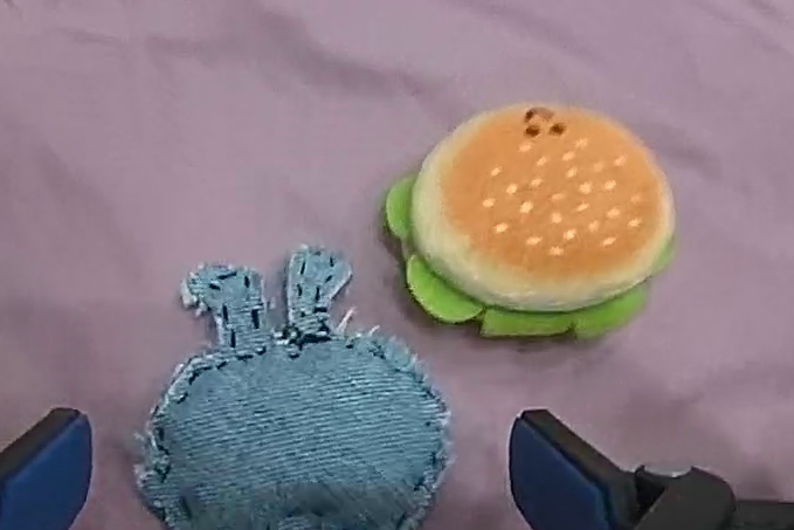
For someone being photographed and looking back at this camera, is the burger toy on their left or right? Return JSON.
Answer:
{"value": "left"}
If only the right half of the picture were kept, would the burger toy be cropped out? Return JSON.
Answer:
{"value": "no"}
